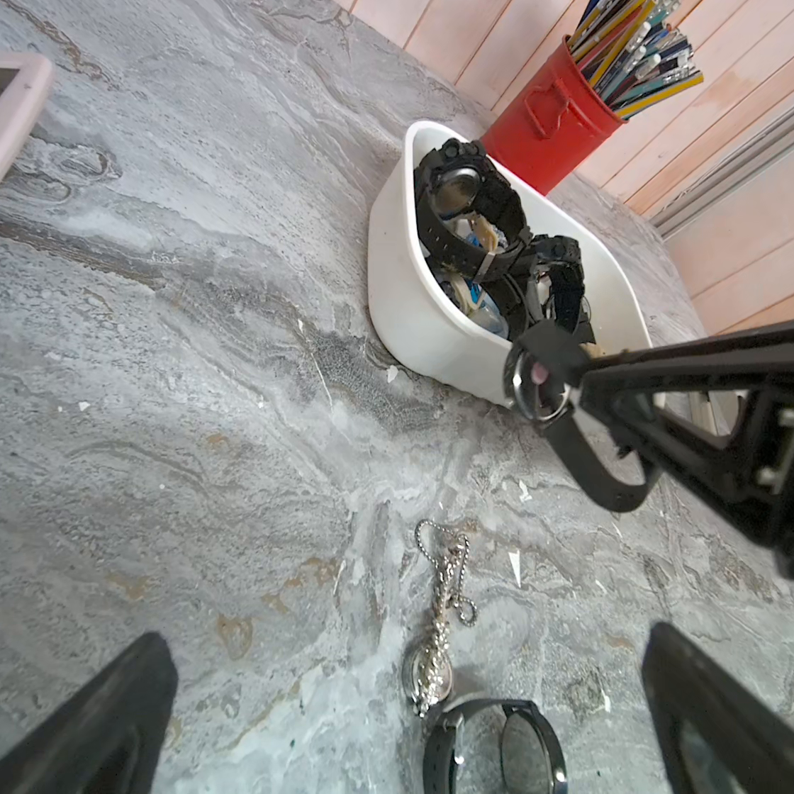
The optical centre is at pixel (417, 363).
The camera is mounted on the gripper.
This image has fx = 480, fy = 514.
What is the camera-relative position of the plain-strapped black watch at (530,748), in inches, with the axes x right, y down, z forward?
(2.2, 6.1, 8.4)

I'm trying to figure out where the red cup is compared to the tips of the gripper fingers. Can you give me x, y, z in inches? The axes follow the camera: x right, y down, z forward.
(5.2, -10.5, 13.2)

